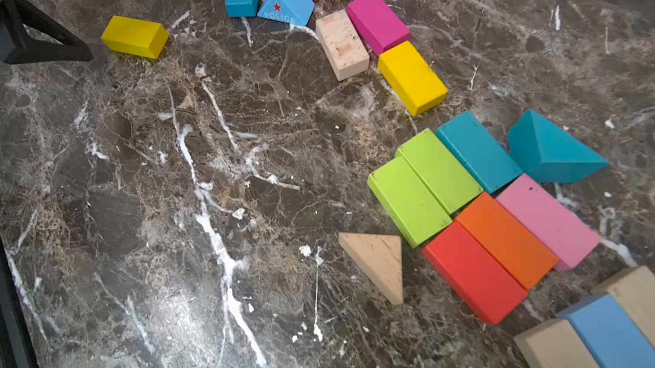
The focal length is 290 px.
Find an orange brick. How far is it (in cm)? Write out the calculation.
Location: (503, 236)
Endpoints: (491, 255), (522, 224)
Size in pixels = √((522 − 491)² + (255 − 224)²) = 44 px
True size ≈ 2.9 cm
Distance = focal length × true size / size in pixels = 290 × 2.9 / 44 = 19.1 cm
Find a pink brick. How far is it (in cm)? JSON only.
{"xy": [535, 208], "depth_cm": 19.7}
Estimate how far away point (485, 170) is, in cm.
20.8
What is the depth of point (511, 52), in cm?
25.1
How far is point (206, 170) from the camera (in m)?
0.254
